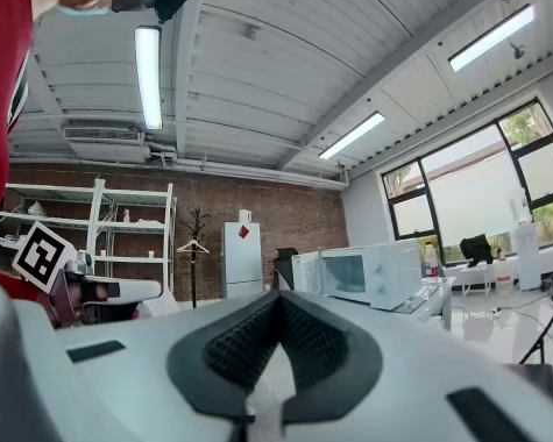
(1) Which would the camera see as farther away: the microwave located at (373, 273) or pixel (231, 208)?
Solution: Pixel (231, 208)
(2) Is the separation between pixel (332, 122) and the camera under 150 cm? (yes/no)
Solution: No
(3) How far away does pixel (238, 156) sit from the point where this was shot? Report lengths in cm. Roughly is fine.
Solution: 308 cm
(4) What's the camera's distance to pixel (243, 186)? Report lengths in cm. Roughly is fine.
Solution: 320 cm
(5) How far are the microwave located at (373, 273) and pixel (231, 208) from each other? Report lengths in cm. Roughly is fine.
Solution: 270 cm
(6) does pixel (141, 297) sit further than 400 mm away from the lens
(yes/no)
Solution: No
